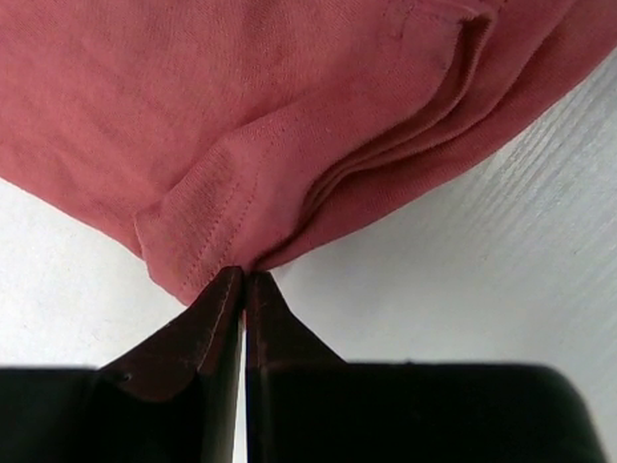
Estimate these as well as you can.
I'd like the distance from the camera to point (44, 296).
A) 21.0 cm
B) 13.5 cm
A
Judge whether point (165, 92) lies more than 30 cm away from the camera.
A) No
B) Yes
A
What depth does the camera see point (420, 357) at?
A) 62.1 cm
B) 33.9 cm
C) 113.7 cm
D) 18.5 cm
D
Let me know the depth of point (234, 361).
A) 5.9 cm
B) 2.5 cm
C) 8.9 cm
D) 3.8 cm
C
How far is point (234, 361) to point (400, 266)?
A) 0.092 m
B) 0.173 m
A
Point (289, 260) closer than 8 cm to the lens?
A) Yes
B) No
B
